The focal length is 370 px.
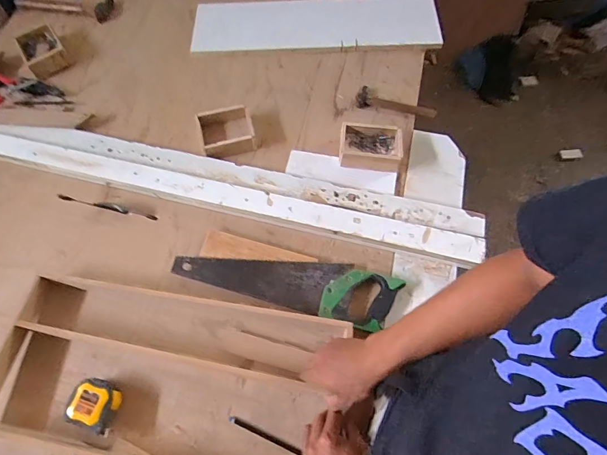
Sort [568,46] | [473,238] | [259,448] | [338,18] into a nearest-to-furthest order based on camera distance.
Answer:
1. [259,448]
2. [473,238]
3. [338,18]
4. [568,46]

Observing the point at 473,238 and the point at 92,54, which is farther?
the point at 92,54

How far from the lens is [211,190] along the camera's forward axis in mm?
758

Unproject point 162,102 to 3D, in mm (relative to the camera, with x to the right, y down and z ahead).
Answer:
(-365, -325, 912)

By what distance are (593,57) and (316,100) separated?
152.3 centimetres

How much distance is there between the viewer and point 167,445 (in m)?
0.600

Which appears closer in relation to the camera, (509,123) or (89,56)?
(89,56)

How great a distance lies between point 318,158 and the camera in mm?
827

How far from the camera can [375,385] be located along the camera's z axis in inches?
20.73

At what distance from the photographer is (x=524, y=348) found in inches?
11.57

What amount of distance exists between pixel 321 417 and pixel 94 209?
0.631 metres

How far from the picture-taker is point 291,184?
2.607 feet

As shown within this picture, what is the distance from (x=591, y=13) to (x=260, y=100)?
1.642m

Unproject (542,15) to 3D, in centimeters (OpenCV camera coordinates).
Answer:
(105.5, -94.4, 176.2)

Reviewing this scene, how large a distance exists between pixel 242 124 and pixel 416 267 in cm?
49.7

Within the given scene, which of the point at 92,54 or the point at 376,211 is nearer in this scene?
the point at 376,211

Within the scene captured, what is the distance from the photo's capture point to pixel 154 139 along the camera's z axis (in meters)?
0.871

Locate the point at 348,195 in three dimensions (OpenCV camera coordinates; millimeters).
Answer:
(91, -67, 785)

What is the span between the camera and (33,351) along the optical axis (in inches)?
24.53

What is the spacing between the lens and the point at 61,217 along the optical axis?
2.499ft

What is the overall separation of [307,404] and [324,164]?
48.4cm

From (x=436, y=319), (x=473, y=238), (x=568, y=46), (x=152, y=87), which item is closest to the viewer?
(x=436, y=319)

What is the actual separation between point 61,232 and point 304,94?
0.654 meters
